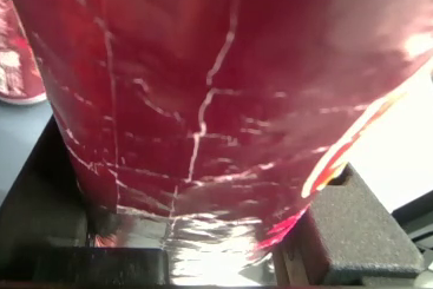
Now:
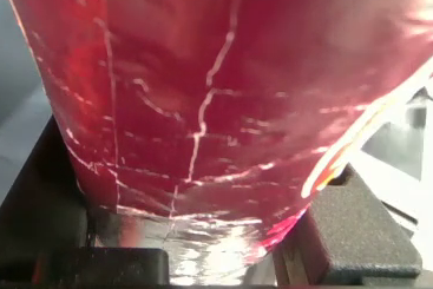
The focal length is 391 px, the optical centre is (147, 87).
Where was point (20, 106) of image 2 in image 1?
out of view
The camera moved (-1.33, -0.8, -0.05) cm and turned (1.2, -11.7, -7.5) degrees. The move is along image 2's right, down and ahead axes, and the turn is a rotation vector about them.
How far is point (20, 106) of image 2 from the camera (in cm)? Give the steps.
Same point in image 1: out of view, so can't triangulate
Depth ≈ 32.1 cm
